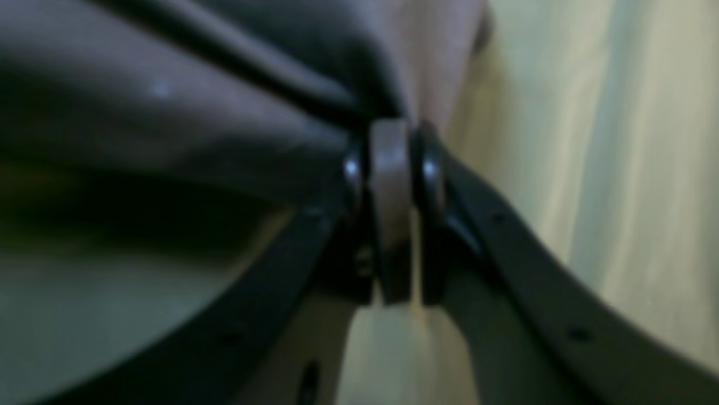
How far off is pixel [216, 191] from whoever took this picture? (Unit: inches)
roughly 7.2 inches
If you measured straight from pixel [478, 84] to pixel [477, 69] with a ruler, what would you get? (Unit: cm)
roughly 0.7 centimetres
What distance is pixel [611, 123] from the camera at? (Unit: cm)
roughly 17.8 centimetres
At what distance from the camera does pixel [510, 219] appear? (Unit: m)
roughly 0.080 metres
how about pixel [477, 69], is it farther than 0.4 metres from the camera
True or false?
false
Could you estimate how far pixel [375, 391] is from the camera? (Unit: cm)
roughly 17.4 centimetres
